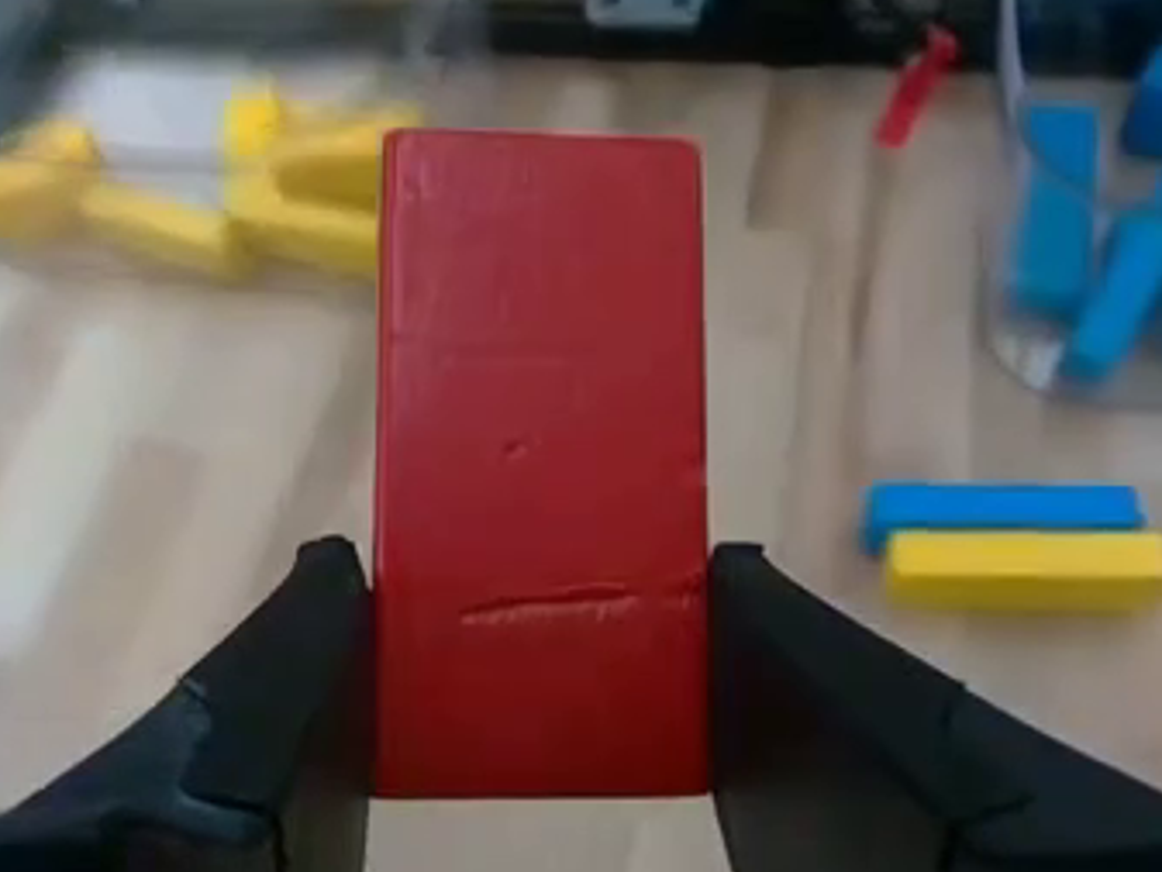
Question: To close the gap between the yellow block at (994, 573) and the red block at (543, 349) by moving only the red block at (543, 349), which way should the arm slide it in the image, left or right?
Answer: right

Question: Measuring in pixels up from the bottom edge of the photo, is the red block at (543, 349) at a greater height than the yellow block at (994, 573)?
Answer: yes

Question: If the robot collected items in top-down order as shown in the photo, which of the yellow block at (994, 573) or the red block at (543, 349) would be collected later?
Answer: the yellow block

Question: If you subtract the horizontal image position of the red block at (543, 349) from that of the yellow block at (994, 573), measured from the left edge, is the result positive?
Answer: yes

